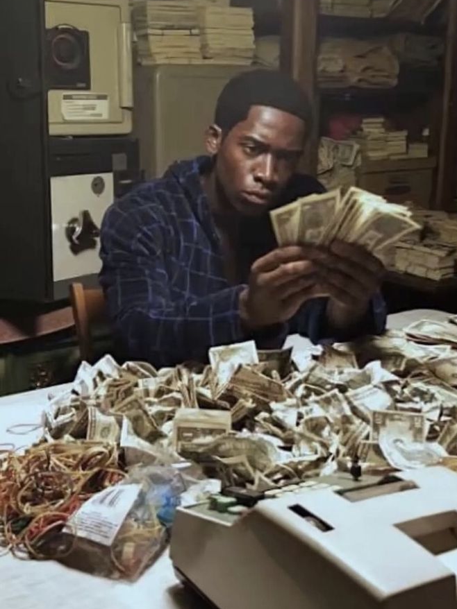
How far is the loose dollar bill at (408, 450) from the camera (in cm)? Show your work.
Edge pixels: (378, 446), (447, 455)
Real span ≈ 8.2 cm
Span in pixels = √((447 - 378)² + (455 - 446)²) = 70 px
Focal length ≈ 930 px
Distance = focal length · real span / span in pixels = 930 · 8.2 / 70 = 108.9 cm
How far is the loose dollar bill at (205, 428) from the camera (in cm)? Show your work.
Edge pixels: (172, 436), (230, 413)
Real span ≈ 7.4 cm
Span in pixels = √((230 - 172)² + (436 - 413)²) = 62 px
Distance = focal length · real span / span in pixels = 930 · 7.4 / 62 = 111.0 cm
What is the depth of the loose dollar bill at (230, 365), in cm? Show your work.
Edge pixels: (210, 369), (259, 361)
Real span ≈ 7.2 cm
Span in pixels = √((259 - 210)² + (369 - 361)²) = 50 px
Distance = focal length · real span / span in pixels = 930 · 7.2 / 50 = 133.9 cm
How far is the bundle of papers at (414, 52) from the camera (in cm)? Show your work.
Edge pixels: (383, 42), (444, 48)
Real span ≈ 22.6 cm
Span in pixels = √((444 - 383)² + (48 - 42)²) = 61 px
Distance = focal length · real span / span in pixels = 930 · 22.6 / 61 = 344.6 cm
